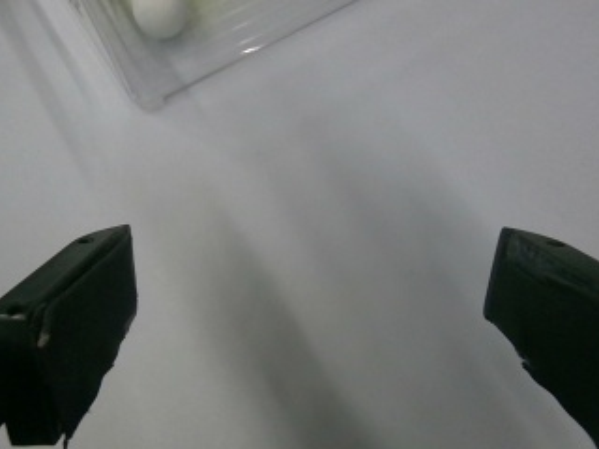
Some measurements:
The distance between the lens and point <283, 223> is eighteen centimetres.
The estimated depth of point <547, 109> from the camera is twenty-two centimetres.
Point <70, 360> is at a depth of six centimetres.
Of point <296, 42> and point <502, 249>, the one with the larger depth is point <296, 42>.
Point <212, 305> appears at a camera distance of seventeen centimetres.
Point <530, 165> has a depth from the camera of twenty centimetres.
